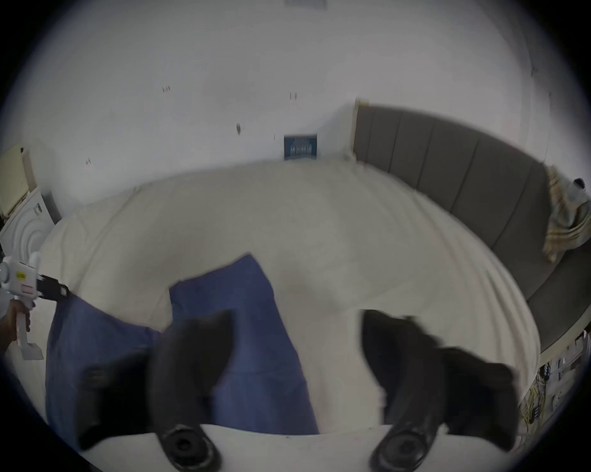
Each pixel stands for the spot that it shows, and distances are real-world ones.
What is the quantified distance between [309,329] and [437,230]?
378 millimetres

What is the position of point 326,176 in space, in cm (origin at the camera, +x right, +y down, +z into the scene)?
(11.3, -21.6, 62.1)

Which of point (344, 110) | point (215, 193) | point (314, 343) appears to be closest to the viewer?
point (314, 343)

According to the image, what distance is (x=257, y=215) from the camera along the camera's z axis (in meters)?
0.434

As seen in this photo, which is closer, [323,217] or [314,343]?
[314,343]

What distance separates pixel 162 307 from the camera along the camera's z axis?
0.781 feet

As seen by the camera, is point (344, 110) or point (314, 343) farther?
point (344, 110)

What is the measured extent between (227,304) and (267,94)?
0.880 m

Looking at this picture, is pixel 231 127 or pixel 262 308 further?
pixel 231 127

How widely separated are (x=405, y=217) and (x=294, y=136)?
2.286ft

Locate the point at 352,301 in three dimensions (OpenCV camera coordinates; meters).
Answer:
(0.087, 0.101, 0.256)

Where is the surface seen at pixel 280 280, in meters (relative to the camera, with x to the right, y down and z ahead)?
(-0.024, 0.074, 0.290)

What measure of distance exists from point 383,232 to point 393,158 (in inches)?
15.07

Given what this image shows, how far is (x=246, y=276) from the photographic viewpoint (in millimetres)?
291

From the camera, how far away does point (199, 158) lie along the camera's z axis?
77.6cm

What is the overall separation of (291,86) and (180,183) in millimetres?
682

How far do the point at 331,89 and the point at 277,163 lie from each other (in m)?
0.497

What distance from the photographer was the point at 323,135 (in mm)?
863

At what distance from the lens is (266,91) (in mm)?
660

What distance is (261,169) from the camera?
0.712 metres

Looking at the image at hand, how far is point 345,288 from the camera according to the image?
0.898 ft

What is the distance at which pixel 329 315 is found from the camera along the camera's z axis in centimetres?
24.1

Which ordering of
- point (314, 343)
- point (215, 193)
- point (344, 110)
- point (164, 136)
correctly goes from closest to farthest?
point (314, 343)
point (215, 193)
point (164, 136)
point (344, 110)
